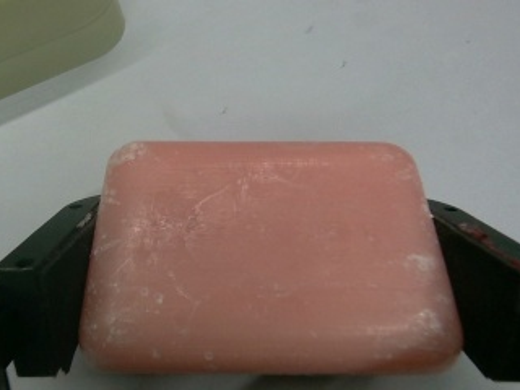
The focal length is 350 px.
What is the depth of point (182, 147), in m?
0.083
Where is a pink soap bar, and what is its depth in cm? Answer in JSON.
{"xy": [267, 268], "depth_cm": 6.9}
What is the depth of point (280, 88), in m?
0.130
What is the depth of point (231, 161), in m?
0.080
